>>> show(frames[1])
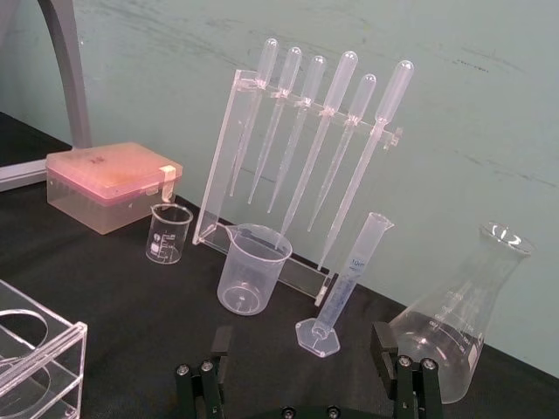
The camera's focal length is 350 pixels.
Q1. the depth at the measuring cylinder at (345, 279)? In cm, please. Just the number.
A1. 29.1

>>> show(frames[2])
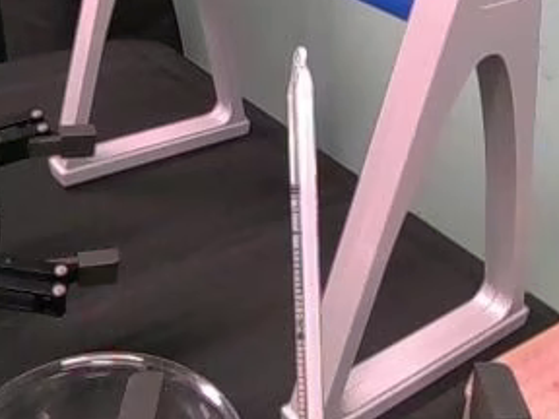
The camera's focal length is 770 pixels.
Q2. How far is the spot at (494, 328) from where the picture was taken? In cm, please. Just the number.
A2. 44.2

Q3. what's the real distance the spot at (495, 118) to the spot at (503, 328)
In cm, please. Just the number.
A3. 14.3

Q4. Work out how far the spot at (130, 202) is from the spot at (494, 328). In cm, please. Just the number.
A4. 26.4

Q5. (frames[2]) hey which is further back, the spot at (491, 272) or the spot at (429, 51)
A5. spot at (491, 272)

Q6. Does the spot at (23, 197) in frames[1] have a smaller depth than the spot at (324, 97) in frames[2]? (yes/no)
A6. yes

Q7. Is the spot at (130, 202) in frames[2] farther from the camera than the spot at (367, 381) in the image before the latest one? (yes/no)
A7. yes

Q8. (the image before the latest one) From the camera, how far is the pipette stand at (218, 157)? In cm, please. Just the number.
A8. 33.3

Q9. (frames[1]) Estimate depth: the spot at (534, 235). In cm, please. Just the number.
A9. 57.8

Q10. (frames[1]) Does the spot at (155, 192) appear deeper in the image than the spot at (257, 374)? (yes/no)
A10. yes

